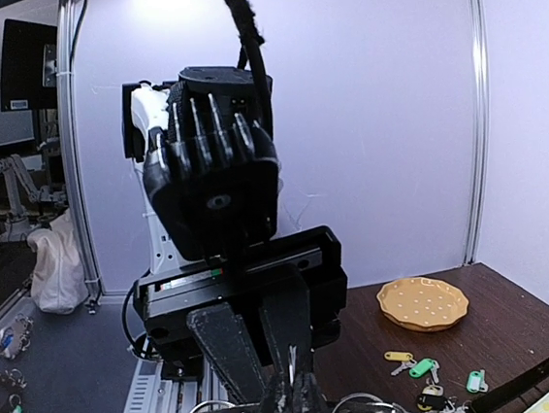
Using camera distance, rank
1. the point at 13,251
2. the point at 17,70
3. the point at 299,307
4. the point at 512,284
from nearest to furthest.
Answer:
the point at 299,307 < the point at 17,70 < the point at 512,284 < the point at 13,251

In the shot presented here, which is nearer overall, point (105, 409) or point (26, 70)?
point (105, 409)

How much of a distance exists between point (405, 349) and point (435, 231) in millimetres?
418

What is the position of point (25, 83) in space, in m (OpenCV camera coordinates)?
(-0.601, -0.295, 0.599)

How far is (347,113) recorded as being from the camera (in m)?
0.706

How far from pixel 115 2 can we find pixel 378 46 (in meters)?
0.601

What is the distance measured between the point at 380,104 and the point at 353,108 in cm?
7.0

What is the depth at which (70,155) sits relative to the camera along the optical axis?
625mm

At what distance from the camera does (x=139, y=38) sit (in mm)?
599

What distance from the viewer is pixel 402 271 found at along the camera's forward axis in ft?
2.727

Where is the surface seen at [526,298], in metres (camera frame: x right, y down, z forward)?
(0.575, 0.212, 0.581)

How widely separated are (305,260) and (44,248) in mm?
701

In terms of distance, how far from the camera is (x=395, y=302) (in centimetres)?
63.9

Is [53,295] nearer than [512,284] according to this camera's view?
Yes

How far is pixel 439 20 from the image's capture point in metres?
0.675

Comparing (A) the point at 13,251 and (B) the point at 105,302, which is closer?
(B) the point at 105,302

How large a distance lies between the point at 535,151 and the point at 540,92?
0.448ft

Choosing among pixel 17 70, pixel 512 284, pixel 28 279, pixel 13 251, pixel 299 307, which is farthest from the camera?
pixel 13 251

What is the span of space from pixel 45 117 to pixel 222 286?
578.8 centimetres

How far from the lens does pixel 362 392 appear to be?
42.5cm

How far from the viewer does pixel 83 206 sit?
66.9cm

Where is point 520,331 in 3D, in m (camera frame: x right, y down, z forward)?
(0.475, 0.244, 0.483)

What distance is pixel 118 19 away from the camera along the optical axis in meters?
0.579
